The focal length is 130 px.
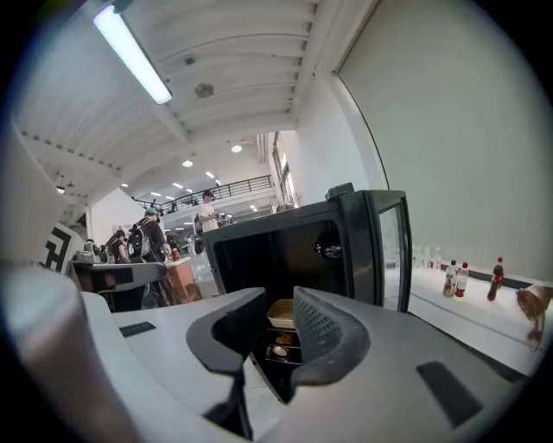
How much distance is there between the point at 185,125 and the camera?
69.00 inches

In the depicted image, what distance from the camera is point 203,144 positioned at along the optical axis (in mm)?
2071

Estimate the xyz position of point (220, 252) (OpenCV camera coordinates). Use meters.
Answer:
(-0.184, 0.091, 0.391)

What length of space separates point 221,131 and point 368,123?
7.809ft

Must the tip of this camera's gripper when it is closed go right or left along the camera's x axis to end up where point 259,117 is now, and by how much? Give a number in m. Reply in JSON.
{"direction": "left", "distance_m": 0.366}

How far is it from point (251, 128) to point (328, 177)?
1711 mm

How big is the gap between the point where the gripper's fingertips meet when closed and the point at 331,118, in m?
1.88

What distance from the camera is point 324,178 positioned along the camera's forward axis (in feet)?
6.27

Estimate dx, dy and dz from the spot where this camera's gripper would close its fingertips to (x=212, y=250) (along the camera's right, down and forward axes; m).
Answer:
(-0.193, 0.029, 0.263)

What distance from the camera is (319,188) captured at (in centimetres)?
216.9

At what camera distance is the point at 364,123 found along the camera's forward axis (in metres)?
1.06

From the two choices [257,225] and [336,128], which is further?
[336,128]

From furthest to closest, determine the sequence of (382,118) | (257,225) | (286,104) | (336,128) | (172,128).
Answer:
1. (286,104)
2. (172,128)
3. (336,128)
4. (382,118)
5. (257,225)

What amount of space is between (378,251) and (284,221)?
0.603 ft

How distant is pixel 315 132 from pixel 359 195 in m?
2.11

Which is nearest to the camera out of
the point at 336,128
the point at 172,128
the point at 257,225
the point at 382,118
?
the point at 257,225

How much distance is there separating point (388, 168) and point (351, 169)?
1.256 feet

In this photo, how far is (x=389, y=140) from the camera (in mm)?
886

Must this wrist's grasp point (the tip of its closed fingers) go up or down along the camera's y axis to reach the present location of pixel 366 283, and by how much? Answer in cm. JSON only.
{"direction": "down", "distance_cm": 4.6}

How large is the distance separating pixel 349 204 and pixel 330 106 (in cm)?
177.8

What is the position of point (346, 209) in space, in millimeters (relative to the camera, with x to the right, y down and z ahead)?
(103, -21, 188)

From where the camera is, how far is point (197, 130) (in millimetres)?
1992

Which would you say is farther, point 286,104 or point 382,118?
point 286,104

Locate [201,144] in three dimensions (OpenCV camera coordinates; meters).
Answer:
(-1.465, -1.506, 2.060)

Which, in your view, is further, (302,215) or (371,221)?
(302,215)

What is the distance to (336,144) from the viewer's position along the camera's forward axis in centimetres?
137.3

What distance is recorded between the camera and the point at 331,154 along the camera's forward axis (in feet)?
5.07
